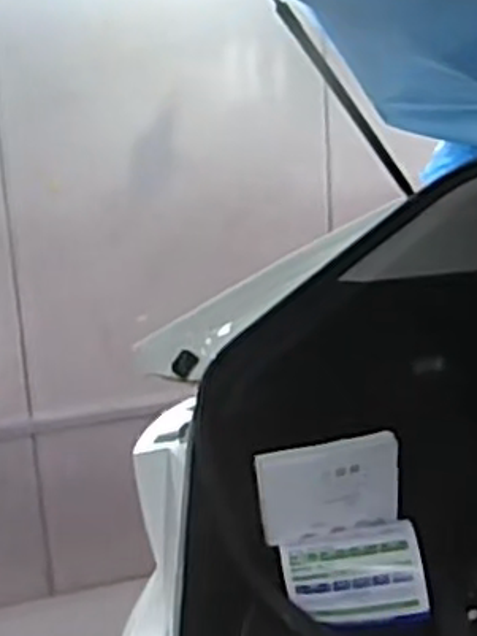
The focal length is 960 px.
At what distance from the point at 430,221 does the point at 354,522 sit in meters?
0.48

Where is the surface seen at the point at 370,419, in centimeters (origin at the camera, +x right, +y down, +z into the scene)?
(21.0, 15.9, 153.1)

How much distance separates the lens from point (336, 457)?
59.09 inches

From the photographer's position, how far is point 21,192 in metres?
2.64

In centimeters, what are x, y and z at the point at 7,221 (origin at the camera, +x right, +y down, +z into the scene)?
(-62.7, -26.6, 264.4)

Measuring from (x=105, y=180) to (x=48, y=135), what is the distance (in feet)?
0.64

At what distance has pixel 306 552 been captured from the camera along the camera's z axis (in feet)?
4.94

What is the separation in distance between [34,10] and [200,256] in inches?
32.65

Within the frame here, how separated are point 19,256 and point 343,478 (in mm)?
1457

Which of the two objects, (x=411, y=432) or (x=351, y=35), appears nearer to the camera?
(x=351, y=35)

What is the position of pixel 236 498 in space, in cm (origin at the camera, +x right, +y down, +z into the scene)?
(-0.1, 27.5, 149.5)

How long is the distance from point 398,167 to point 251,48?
1.24 meters

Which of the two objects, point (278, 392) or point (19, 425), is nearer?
point (278, 392)

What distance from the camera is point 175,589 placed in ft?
5.09

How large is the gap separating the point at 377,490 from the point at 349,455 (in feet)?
0.23

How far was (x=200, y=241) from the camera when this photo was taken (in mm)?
2852

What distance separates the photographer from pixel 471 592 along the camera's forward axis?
4.878ft

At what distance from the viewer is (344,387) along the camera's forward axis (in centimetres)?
152.5

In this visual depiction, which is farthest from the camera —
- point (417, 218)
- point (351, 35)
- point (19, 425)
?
point (19, 425)

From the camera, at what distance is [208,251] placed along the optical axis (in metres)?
2.87

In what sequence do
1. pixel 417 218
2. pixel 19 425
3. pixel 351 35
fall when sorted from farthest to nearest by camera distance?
pixel 19 425
pixel 417 218
pixel 351 35

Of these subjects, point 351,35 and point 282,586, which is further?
point 282,586

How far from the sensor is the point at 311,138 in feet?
9.19
